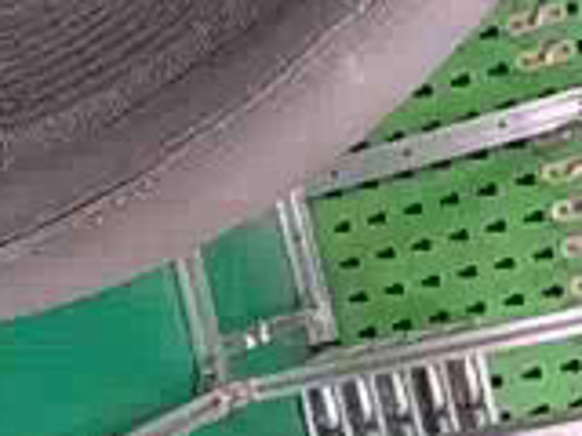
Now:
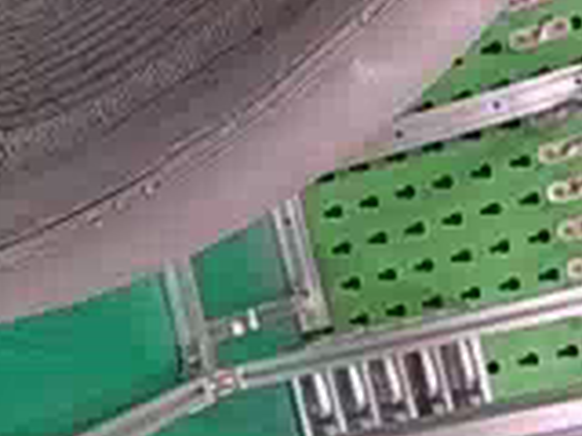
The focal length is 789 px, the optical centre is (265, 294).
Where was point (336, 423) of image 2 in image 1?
[344, 435]
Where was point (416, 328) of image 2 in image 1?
[423, 343]
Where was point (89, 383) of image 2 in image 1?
[113, 395]
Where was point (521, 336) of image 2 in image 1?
[526, 351]
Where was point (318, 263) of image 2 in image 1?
[327, 277]
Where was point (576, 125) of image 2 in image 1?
[580, 145]
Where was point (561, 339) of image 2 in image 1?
[564, 354]
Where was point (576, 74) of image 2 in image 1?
[581, 96]
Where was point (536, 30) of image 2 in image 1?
[542, 53]
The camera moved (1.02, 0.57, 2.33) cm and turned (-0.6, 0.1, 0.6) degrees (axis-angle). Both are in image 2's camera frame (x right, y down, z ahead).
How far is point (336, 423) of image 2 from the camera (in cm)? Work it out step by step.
Same point in image 1: (344, 435)
Lens distortion: small
Corrected for the turn = (344, 435) rotated by (0.6, -0.1, -0.6) degrees = (344, 426)
Parallax in x = 344 − 336 = 8 px, too small to triangulate
Depth ≈ 92.1 cm
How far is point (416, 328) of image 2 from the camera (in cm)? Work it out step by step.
Same point in image 1: (423, 343)
Lens distortion: small
Corrected for the turn = (423, 343) rotated by (0.6, -0.1, -0.6) degrees = (422, 333)
Parallax in x = 422 − 416 = 6 px, too small to triangulate
Depth ≈ 62.9 cm
